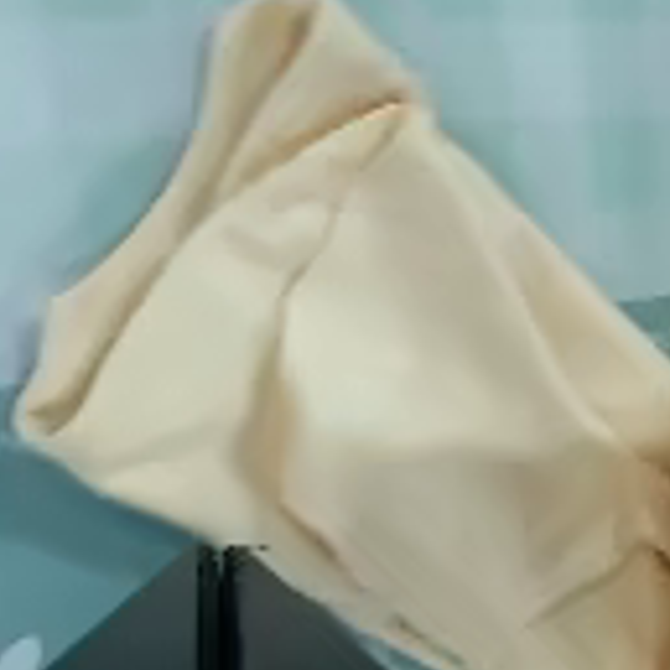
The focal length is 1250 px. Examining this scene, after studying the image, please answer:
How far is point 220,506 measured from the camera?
433mm

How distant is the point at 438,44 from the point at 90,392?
192 millimetres

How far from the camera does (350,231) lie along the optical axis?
466mm

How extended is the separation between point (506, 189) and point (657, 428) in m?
0.117

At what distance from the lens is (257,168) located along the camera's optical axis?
44.3 centimetres

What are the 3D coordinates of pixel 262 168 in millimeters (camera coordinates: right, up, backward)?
(-26, 59, -444)

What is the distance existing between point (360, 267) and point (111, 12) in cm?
12.9

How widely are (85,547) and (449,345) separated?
0.161 m

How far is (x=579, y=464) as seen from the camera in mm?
500

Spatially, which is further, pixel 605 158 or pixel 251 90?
pixel 605 158

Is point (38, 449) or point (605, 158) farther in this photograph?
point (605, 158)

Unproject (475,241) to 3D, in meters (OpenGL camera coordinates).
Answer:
(0.054, 0.036, -0.492)

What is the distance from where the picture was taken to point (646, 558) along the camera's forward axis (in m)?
0.520

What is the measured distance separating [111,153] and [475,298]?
156 millimetres

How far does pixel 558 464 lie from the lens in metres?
0.496

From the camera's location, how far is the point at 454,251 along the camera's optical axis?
0.488 meters

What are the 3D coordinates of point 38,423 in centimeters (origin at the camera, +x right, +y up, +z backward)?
(-9.6, -2.9, -39.9)

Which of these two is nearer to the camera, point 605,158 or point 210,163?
point 210,163

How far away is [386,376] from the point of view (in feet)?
1.535

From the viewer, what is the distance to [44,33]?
0.396 metres

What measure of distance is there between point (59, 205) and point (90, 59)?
4.8 cm
